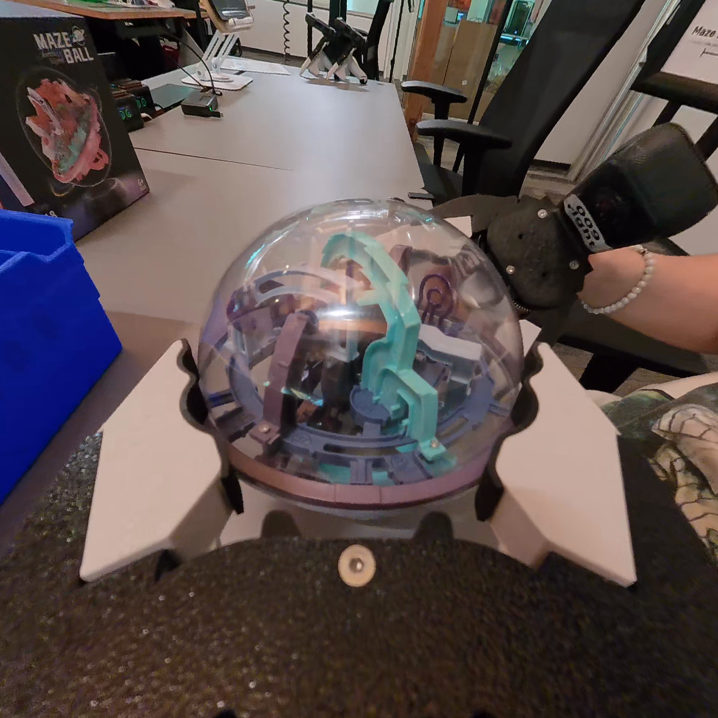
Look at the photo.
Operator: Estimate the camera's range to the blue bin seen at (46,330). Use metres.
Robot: 0.176 metres
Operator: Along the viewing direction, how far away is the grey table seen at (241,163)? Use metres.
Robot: 0.537 metres
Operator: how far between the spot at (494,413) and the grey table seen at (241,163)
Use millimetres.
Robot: 622 millimetres
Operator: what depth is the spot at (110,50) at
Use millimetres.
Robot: 2362 millimetres
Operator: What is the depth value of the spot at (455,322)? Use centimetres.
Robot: 10.8 centimetres
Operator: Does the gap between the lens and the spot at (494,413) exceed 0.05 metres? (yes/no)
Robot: yes
